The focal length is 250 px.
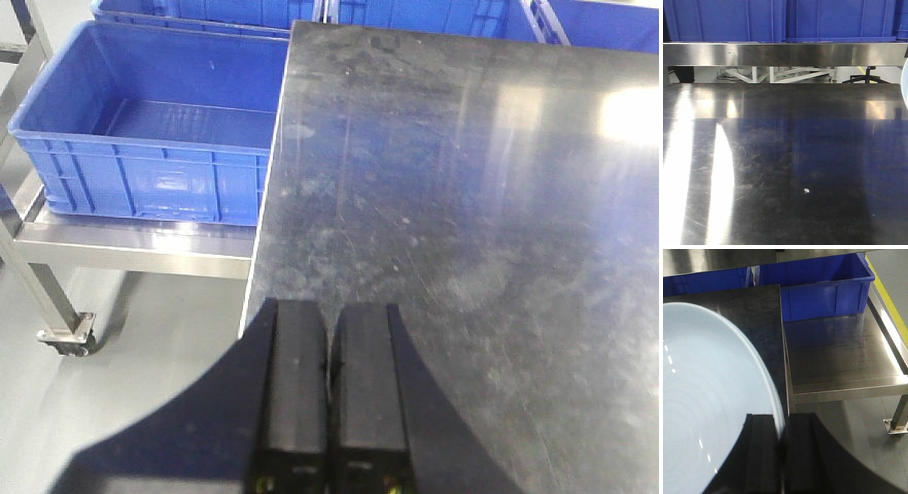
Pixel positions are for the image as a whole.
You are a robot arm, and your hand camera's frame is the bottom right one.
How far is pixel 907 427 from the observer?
1.048 m

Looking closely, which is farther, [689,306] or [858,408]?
[858,408]

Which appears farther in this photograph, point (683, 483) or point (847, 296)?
point (847, 296)

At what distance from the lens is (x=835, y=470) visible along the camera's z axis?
0.077 metres

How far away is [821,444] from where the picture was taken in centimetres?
9.2

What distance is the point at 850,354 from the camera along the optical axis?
0.960 meters

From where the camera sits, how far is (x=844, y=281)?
3.288 ft

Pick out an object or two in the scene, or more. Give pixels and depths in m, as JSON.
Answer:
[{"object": "side rack", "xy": [841, 351], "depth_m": 0.979}, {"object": "side crate", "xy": [826, 287], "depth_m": 1.020}]

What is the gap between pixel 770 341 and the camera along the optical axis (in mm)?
413

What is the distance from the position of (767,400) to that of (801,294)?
37.88 inches

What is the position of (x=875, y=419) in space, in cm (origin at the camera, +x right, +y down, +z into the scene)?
(41.9, 22.3, 120.6)

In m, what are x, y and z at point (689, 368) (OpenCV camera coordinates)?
(-0.065, -0.002, 0.172)

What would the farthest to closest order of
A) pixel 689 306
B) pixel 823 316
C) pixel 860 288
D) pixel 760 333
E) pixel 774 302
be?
pixel 823 316
pixel 860 288
pixel 774 302
pixel 760 333
pixel 689 306

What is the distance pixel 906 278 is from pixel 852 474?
7.135 feet

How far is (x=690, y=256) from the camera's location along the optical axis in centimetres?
48.3

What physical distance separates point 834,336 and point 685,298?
65.8cm

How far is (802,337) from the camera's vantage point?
1.064 meters

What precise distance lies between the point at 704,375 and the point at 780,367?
20.9 cm
